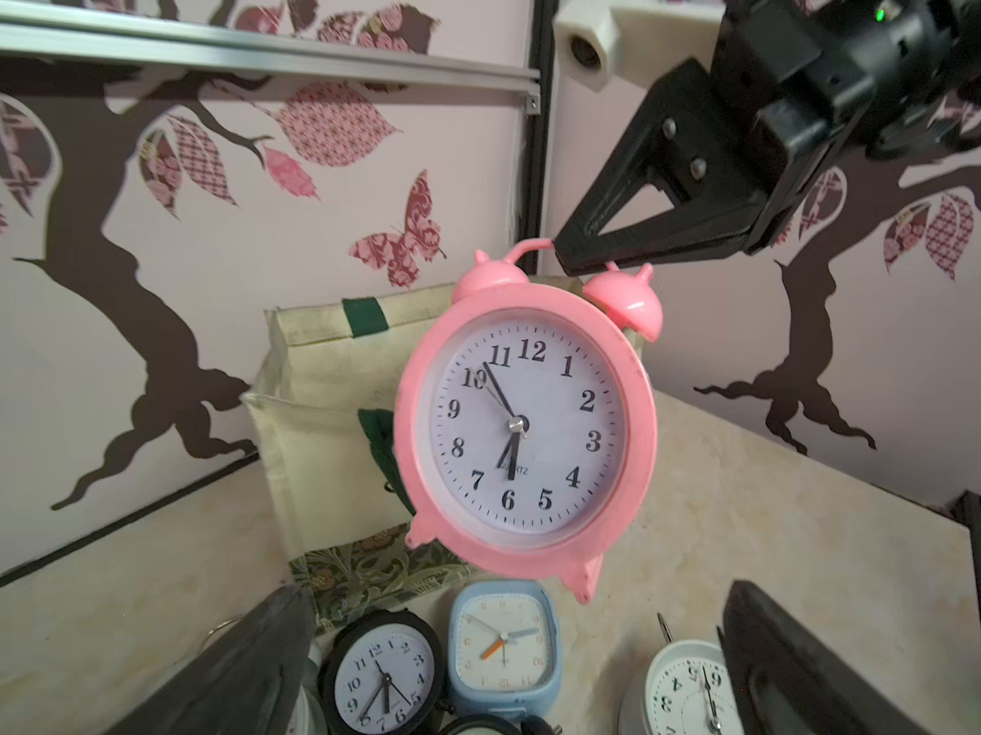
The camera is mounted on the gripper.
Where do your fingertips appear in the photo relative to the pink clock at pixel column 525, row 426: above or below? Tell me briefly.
The fingertips appear below the pink clock at pixel column 525, row 426 in the photo.
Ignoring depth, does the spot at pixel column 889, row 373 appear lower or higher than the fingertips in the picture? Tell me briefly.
The spot at pixel column 889, row 373 is higher in the picture.
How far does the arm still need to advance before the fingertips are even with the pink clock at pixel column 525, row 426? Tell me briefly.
The pink clock at pixel column 525, row 426: 0.074 m.
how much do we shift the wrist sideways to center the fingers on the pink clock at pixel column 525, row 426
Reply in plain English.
For the pink clock at pixel column 525, row 426: 0.006 m right.
